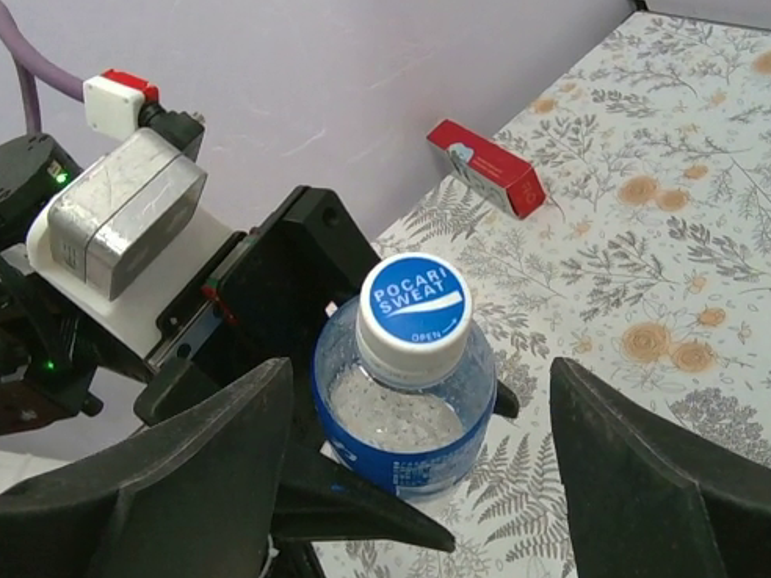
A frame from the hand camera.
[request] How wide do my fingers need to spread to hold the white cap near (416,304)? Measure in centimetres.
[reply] 2.7 cm.
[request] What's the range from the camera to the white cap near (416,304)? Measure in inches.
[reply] 6.0 in.
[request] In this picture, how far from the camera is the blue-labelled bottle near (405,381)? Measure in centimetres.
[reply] 16.6 cm.
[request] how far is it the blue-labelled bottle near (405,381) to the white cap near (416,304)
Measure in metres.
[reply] 0.024 m.
